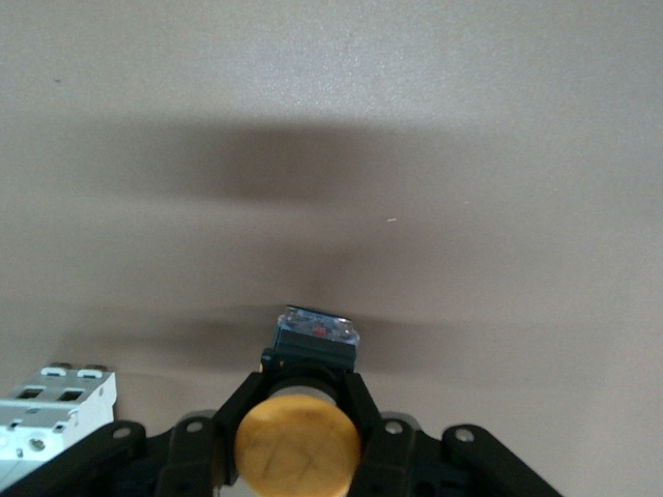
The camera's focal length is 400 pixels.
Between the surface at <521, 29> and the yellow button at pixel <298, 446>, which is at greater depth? surface at <521, 29>
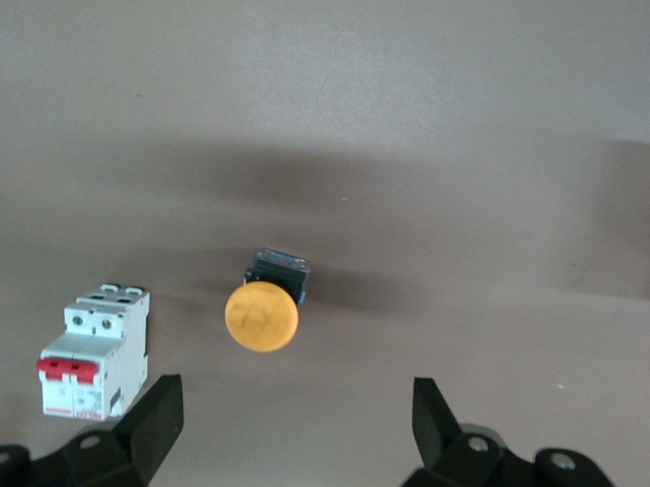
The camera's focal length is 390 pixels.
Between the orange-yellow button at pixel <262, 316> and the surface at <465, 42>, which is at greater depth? surface at <465, 42>
